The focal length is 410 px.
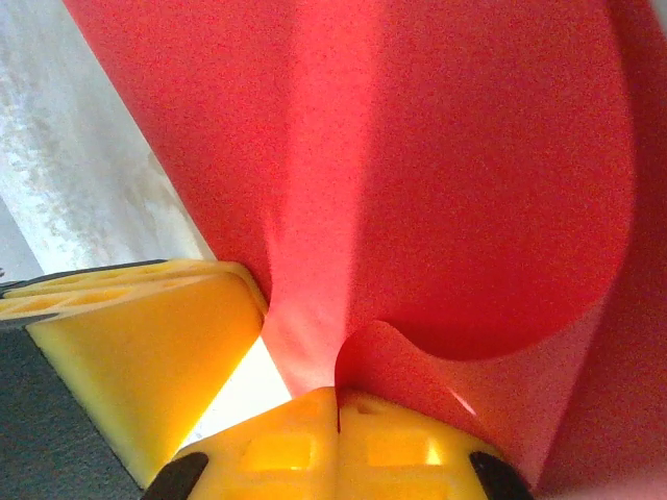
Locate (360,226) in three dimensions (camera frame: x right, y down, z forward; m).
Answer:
(0.004, -0.004, 0.066)

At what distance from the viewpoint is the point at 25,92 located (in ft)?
0.607

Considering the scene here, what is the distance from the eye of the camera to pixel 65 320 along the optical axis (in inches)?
2.69

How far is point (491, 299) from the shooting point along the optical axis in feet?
0.177

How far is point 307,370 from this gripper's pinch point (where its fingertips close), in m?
0.012

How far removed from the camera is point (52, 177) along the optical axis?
225mm

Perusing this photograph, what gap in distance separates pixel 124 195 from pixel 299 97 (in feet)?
0.355

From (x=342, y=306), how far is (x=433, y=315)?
2.1 cm

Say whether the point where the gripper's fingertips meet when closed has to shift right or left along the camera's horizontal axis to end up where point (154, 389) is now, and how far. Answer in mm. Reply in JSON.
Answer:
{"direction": "left", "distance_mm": 34}

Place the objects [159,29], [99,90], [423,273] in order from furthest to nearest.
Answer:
[99,90] > [159,29] > [423,273]

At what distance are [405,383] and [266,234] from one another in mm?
41

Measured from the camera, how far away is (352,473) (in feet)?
0.191

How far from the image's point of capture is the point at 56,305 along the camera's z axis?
8.0 centimetres

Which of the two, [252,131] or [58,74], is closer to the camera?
[252,131]

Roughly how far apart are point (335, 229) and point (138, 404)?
4.7cm

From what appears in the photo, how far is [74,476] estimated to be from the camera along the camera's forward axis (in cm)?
7.1

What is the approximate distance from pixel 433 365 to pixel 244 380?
0.301 ft

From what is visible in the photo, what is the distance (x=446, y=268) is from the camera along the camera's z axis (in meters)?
0.057

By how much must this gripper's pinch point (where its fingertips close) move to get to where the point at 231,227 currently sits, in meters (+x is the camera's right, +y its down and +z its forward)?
(-0.025, -0.042, 0.004)

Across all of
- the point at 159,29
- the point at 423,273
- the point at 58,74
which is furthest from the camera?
the point at 58,74

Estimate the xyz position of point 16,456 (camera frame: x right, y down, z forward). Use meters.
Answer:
(-0.055, 0.035, 0.070)

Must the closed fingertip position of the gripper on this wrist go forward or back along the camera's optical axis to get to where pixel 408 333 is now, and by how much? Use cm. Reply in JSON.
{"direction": "back", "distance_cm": 2.5}

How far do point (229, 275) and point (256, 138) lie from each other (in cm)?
3.2

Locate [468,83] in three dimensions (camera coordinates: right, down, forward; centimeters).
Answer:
(1.5, -1.9, 4.5)

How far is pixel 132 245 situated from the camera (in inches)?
6.60

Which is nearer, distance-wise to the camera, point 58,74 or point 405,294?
point 405,294
